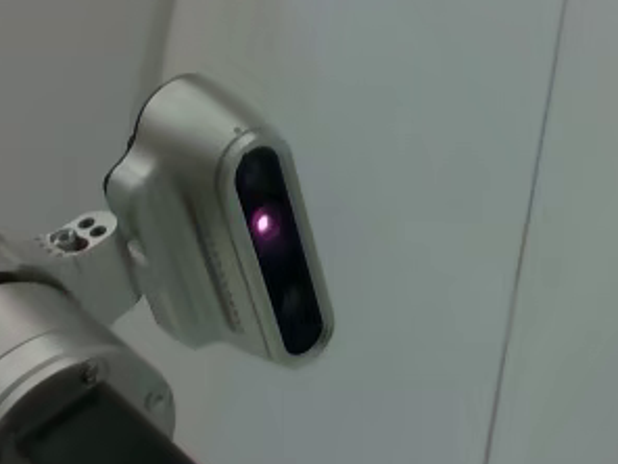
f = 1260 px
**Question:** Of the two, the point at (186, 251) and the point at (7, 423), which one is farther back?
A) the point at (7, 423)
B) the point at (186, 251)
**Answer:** B) the point at (186, 251)

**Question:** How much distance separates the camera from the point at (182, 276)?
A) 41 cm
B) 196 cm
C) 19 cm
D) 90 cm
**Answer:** A) 41 cm

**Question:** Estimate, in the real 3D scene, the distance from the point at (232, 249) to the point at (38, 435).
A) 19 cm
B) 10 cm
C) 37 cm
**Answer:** B) 10 cm

